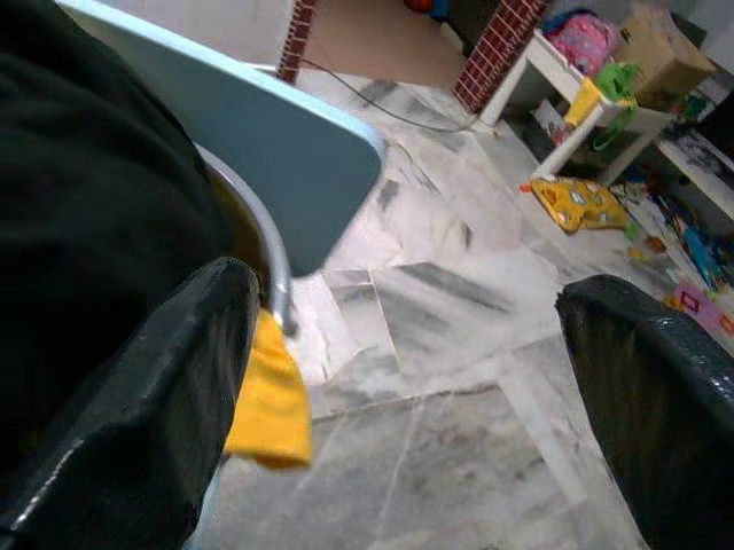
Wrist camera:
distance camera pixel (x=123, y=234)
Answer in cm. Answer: The estimated depth of pixel (x=123, y=234) from the camera is 20.0cm.
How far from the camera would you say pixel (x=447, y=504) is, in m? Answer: From the lens, pixel (x=447, y=504) is about 0.921m away.
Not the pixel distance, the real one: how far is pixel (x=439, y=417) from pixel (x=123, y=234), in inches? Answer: The distance separating pixel (x=439, y=417) and pixel (x=123, y=234) is roughly 37.1in.
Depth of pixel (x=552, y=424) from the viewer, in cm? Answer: Pixel (x=552, y=424) lies at roughly 113.8cm from the camera.
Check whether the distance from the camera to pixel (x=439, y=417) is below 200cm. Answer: Yes
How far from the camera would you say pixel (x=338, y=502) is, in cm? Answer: The distance between the lens and pixel (x=338, y=502) is 85.3cm.
